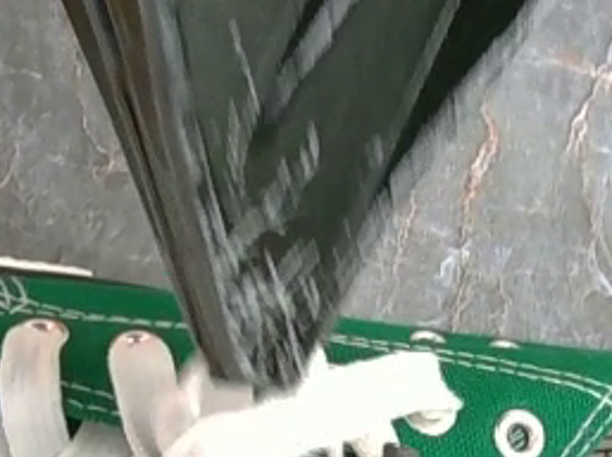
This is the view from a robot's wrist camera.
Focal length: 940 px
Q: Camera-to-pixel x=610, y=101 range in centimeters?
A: 28
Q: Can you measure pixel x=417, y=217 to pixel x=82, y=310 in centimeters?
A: 10
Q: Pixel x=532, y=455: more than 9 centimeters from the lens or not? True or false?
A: true
